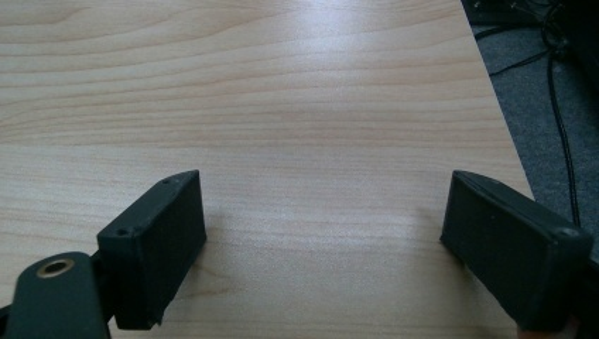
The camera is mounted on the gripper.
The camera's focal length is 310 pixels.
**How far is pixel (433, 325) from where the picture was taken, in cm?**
Around 9 cm.

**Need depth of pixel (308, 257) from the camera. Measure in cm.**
Its depth is about 10 cm.

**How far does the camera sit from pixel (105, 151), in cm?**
The camera is 12 cm from pixel (105, 151).

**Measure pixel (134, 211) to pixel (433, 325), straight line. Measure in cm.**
~9 cm

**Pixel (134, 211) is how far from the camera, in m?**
Somewhere near 0.07 m.

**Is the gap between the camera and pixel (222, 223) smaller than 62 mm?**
no

